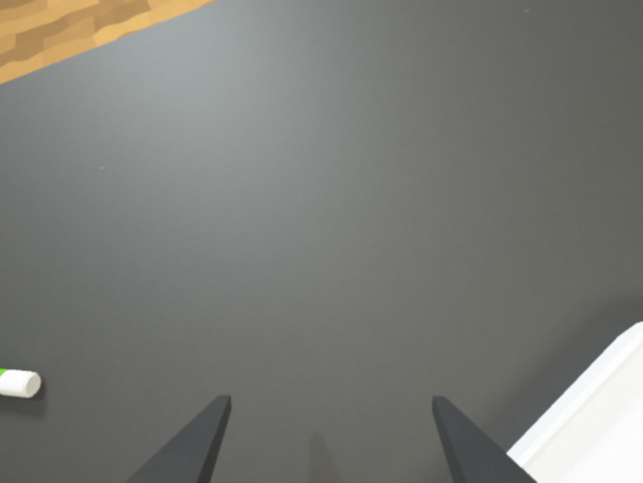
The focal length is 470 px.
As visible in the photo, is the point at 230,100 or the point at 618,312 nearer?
the point at 618,312

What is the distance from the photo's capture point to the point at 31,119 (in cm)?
24.5

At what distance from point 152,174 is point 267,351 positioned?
0.10 meters

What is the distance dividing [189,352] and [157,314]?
0.077 ft

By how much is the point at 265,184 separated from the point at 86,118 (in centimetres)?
10.4

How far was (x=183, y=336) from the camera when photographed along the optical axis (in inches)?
8.05

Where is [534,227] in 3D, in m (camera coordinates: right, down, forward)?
(0.089, -0.006, 0.195)

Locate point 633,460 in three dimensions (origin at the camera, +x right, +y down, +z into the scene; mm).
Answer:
(112, 78, 167)

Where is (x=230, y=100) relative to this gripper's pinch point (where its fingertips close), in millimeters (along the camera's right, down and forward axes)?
(-48, -117, 92)

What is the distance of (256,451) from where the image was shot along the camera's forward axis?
0.19m

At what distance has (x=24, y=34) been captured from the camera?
119.1 centimetres

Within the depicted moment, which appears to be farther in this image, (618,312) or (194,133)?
(194,133)

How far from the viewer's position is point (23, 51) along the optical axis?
1178 mm

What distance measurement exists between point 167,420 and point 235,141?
12.9 cm

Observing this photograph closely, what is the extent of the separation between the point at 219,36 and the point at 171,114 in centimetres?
4.8

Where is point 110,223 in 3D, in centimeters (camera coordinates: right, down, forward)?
(-10.1, -0.8, 22.3)

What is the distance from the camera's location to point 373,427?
0.18 m

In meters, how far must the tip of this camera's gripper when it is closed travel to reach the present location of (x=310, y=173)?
0.11

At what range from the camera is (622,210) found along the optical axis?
0.629 ft

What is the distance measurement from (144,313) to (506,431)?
159 millimetres

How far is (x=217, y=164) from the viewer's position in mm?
223

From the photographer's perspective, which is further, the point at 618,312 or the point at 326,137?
the point at 326,137

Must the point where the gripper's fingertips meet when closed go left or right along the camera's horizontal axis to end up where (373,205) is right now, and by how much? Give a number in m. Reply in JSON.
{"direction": "right", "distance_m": 0.020}

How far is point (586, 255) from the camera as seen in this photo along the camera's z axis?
0.621 ft
